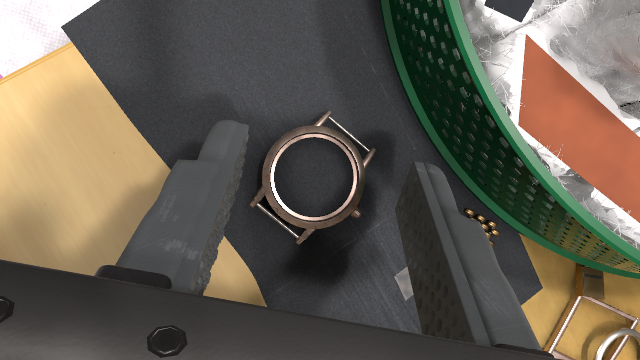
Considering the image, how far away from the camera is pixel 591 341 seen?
0.194 meters

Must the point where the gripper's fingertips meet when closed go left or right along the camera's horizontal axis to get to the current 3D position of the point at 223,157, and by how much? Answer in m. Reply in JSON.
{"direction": "left", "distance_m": 0.027}

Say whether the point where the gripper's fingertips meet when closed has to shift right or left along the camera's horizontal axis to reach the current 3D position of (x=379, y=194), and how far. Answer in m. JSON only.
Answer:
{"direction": "right", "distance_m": 0.022}

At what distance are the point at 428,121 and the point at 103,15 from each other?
12.7cm

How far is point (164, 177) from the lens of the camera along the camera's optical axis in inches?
6.90

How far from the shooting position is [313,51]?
0.180 meters

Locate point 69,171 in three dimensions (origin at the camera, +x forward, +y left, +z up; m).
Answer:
(0.172, 0.093, 0.003)

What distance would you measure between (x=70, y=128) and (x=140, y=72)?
0.033m

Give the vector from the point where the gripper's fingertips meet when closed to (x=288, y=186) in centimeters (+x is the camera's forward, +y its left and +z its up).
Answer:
(2.7, 1.4, -0.6)

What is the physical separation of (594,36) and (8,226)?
20.4 centimetres

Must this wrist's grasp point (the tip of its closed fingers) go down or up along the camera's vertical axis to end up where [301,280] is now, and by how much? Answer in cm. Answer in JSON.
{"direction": "down", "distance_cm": 4.3}

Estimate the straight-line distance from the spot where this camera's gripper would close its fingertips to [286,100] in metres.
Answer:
0.041

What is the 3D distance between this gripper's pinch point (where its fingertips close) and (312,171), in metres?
0.028

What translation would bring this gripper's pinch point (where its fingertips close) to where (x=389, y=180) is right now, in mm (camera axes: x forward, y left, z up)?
(31, -26, -4)

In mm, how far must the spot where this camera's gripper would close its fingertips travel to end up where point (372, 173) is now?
36

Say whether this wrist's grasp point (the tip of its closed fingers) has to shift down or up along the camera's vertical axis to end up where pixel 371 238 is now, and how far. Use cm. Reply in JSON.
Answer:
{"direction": "down", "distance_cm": 2.7}

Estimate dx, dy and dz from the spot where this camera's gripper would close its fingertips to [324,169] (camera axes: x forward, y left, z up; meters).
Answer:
(0.029, 0.000, 0.000)

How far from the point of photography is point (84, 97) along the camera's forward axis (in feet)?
0.564

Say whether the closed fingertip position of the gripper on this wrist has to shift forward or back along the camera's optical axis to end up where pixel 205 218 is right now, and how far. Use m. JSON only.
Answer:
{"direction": "back", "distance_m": 0.052}

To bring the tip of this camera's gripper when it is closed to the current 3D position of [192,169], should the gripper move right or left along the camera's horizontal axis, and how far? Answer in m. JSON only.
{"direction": "left", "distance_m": 0.033}
